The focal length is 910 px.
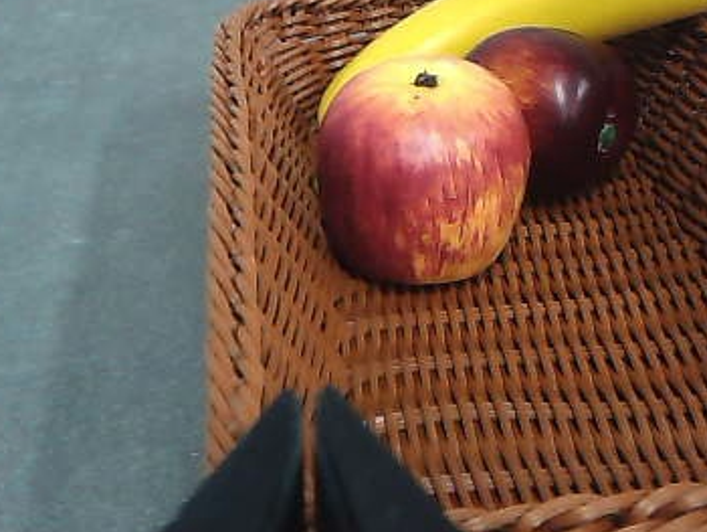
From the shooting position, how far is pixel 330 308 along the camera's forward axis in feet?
0.98

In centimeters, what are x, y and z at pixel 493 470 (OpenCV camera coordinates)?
(3.8, 5.5, 25.5)

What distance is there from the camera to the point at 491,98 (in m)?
0.29

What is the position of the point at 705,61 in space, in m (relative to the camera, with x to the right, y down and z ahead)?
(0.130, -0.076, 0.342)

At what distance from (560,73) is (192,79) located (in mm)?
218

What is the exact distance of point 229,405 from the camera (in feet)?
0.67

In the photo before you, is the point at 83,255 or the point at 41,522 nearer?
the point at 41,522

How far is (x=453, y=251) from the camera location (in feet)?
0.96

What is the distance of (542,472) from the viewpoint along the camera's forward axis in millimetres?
254

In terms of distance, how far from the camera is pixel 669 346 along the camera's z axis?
11.43 inches

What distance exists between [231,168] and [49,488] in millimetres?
106

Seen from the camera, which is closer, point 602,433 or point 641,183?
point 602,433

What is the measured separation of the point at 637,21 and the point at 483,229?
0.402 ft

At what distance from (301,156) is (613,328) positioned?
0.440 ft

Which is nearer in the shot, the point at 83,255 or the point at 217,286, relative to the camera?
the point at 217,286

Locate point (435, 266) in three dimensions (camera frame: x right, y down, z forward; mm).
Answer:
(26, 0, 297)

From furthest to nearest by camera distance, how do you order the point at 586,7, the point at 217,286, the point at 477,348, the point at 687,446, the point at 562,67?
the point at 586,7
the point at 562,67
the point at 477,348
the point at 687,446
the point at 217,286

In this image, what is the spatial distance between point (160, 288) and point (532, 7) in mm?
178

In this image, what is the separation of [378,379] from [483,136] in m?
0.08

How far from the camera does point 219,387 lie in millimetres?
210

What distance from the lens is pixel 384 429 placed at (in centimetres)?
26.7

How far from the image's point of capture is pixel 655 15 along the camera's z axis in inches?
13.66

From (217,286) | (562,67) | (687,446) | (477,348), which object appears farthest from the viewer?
(562,67)
